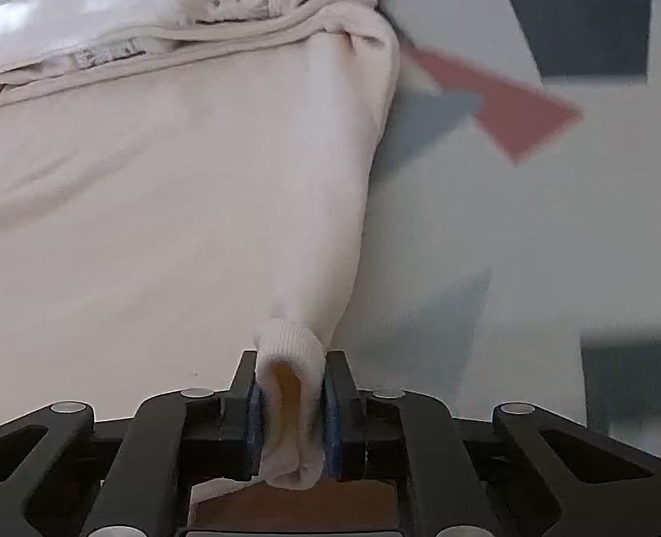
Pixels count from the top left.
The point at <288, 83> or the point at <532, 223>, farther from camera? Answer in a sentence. Depth comparison of the point at <288, 83> and the point at <532, 223>: the farther is the point at <288, 83>.
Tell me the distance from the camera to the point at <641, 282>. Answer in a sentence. The distance from the camera to the point at <641, 282> is 0.209 metres.
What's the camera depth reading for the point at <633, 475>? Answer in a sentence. The image puts the point at <633, 475> at a depth of 0.073 metres.
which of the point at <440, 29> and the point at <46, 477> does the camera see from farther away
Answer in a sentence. Measured from the camera, the farther of the point at <440, 29> and the point at <46, 477> is the point at <440, 29>.
